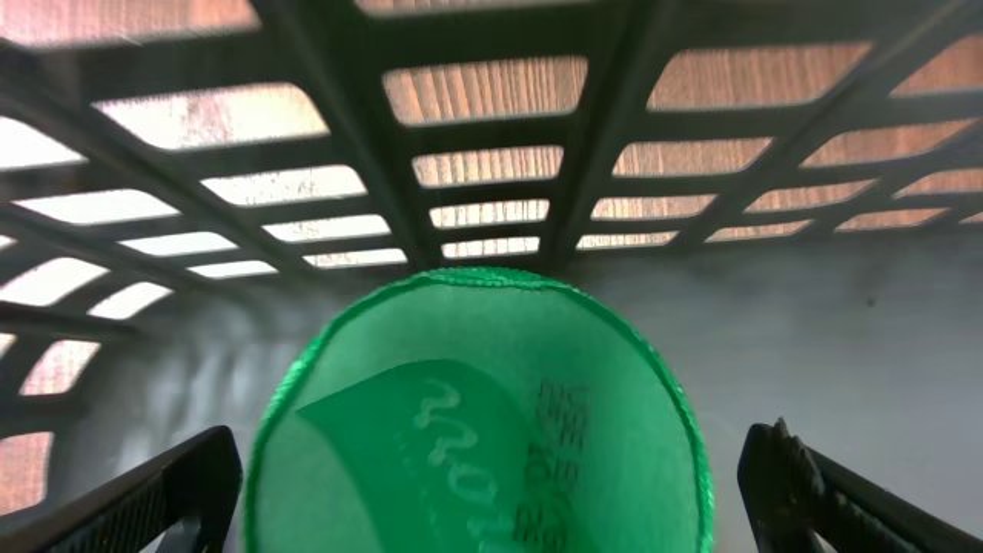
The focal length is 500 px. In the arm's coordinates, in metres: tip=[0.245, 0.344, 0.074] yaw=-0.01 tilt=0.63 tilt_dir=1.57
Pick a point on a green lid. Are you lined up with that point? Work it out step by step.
Green lid: at (479, 427)
Spot straight below the gripper: (487, 453)
Gap right in the image ≈ -0.001 m
Gap up in the image ≈ 0.008 m
Image right, in the arm's axes = (cos(yaw), sin(yaw)) = (cos(-0.01), sin(-0.01)) = (1.000, -0.010)
Image up, in the arm's axes = (-sin(yaw), cos(yaw)) = (0.010, 1.000)
Move = gap right × image right + gap up × image up = -0.001 × (1.000, -0.010) + 0.008 × (0.010, 1.000) = (-0.001, 0.008) m
Goal = tip + move = (0.245, 0.344) + (-0.001, 0.008) = (0.244, 0.352) m
Distance to move = √((-0.001)² + 0.008²) = 0.008 m
Lined up (within 0.02 m)? 0.008 < 0.02, so yes
